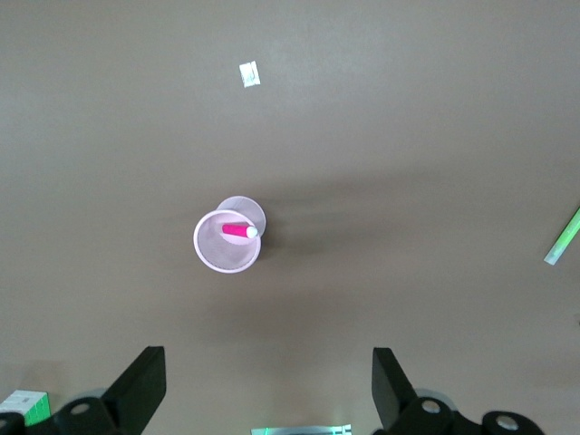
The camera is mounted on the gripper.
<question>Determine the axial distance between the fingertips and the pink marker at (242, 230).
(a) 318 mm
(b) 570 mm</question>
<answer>(a)</answer>
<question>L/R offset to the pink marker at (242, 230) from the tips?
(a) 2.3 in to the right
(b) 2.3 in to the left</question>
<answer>(b)</answer>
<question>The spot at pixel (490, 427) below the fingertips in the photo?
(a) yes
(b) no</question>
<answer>(a)</answer>
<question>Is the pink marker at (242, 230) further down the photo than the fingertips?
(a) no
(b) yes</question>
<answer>(a)</answer>
